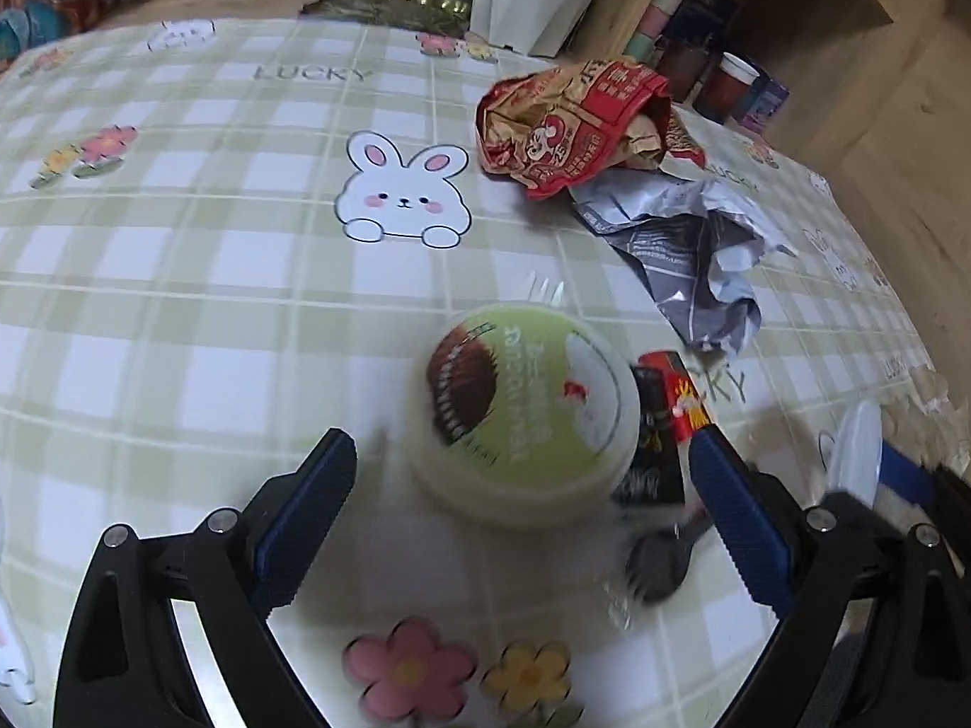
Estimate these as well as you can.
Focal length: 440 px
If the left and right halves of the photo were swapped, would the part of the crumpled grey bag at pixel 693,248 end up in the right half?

no

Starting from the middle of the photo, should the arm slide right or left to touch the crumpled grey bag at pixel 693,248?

right

